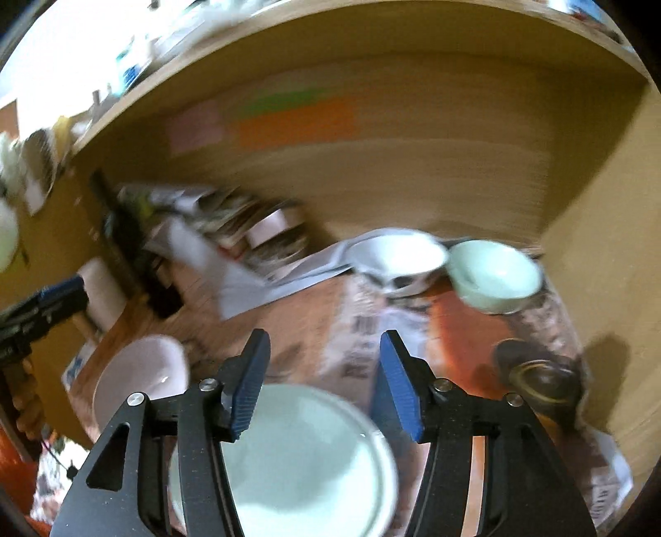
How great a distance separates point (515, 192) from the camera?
0.969ft

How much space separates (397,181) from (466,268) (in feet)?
0.555

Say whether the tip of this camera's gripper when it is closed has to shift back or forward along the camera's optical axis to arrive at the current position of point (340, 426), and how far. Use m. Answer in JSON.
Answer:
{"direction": "forward", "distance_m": 0.059}

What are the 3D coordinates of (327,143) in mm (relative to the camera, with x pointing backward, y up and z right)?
(-356, 199, 7)

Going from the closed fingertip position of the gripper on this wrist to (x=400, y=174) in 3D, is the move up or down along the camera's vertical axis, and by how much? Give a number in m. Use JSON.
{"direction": "up", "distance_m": 0.185}

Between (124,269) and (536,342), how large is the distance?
0.614m

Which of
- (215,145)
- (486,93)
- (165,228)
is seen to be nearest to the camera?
(486,93)

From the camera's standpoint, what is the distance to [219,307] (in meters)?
0.372

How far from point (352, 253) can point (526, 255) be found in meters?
0.275

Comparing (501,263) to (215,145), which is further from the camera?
(215,145)

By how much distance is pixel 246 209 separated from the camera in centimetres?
41.3

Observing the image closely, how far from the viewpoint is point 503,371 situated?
0.720 ft

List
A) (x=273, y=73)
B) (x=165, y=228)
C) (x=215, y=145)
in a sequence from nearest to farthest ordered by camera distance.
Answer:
(x=273, y=73) → (x=165, y=228) → (x=215, y=145)

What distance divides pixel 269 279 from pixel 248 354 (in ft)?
1.036

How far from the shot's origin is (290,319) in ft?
1.148

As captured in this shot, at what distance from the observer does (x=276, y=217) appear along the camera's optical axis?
0.388 meters

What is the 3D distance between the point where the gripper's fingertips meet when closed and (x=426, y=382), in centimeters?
6.3

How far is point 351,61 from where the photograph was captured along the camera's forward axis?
262mm

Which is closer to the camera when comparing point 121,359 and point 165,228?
point 121,359

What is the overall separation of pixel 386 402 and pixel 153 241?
1.322 feet

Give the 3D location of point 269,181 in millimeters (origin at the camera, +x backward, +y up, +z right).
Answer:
(-427, 163, -96)

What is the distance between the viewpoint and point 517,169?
27.3cm

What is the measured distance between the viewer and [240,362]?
88 mm

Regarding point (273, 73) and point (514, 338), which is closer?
point (514, 338)

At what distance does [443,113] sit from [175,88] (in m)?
0.386

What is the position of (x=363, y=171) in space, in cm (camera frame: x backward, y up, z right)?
(-36.8, 15.7, 6.2)

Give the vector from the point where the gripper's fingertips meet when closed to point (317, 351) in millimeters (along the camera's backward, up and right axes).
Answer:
(-169, -57, -8)
